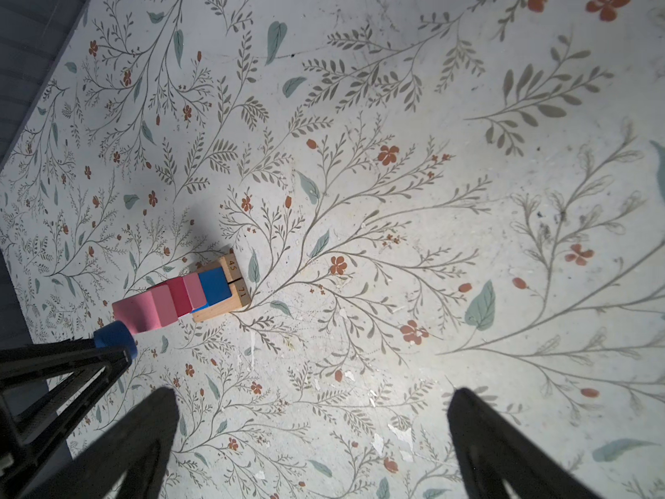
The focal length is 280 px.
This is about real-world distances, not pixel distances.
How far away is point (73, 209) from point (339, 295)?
437mm

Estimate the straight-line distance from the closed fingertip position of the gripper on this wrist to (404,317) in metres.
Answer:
0.14

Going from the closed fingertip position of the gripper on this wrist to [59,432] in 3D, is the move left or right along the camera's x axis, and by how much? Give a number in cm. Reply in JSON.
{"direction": "left", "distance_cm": 14.7}

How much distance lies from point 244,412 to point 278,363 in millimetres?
82

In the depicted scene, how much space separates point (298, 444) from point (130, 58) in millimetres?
436

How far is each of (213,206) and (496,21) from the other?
26.2cm

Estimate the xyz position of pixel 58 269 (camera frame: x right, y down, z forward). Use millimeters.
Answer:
(-466, 32, 442)

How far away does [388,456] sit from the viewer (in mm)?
246

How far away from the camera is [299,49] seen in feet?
0.72

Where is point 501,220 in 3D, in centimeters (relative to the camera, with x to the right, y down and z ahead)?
(10.7, -1.8, 18.7)

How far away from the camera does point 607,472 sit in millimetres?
186

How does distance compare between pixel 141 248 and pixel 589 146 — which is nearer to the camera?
pixel 589 146

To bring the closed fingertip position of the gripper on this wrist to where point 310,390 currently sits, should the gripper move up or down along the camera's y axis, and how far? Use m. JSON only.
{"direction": "down", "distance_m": 0.077}

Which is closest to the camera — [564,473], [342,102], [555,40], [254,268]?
[564,473]

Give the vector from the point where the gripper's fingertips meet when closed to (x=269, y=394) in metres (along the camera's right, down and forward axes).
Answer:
(-0.059, 0.093, 0.195)

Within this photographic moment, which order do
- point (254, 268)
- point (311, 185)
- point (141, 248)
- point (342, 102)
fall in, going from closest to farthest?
point (342, 102) < point (311, 185) < point (254, 268) < point (141, 248)

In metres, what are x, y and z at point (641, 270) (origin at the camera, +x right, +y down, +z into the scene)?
(0.168, 0.011, 0.165)

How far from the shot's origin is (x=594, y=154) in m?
0.17

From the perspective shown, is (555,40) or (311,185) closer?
(555,40)

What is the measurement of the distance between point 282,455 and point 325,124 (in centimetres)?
31.0

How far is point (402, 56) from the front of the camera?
19.4 cm

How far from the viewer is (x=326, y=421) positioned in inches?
10.50

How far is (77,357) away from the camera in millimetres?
162

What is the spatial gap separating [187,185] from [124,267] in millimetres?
170

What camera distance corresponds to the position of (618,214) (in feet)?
0.54

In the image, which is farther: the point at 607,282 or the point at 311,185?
the point at 311,185

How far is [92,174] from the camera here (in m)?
0.36
